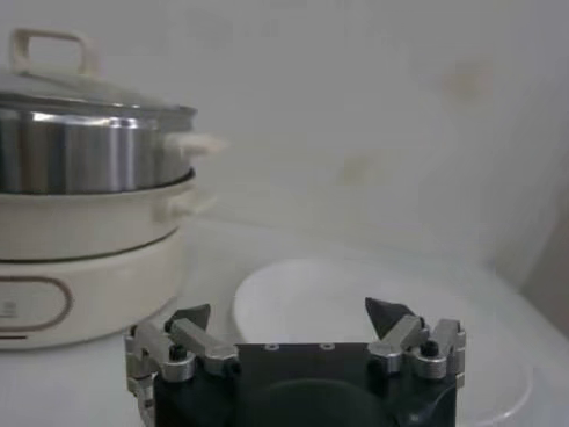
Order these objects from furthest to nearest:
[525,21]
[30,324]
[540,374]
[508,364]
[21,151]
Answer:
[525,21]
[540,374]
[508,364]
[30,324]
[21,151]

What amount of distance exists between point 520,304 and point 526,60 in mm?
407

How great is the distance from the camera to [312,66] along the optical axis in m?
0.70

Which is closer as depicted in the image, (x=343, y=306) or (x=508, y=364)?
(x=508, y=364)

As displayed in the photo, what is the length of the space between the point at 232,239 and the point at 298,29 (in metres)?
0.40

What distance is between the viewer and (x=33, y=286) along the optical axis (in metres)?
0.30

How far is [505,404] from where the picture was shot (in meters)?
0.33

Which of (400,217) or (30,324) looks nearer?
(30,324)

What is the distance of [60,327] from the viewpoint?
326mm

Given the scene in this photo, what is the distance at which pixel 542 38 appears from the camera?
0.65m

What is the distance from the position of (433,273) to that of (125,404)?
0.53m

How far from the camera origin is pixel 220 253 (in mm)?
607

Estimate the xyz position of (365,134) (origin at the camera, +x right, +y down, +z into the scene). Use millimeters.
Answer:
(150, -147, 717)

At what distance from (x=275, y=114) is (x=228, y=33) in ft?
0.56

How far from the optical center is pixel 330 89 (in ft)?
2.32

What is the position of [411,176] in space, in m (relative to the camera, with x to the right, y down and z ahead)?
(0.239, -0.068, 0.724)

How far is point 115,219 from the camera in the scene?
329 millimetres

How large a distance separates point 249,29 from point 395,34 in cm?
26.1

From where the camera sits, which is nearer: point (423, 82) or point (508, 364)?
point (508, 364)

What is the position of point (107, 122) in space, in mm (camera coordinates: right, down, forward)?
(-142, -73, 301)

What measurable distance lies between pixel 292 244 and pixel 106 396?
432 mm

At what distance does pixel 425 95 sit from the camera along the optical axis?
0.69 m

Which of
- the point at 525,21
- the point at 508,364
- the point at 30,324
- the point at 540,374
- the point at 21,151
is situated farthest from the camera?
the point at 525,21
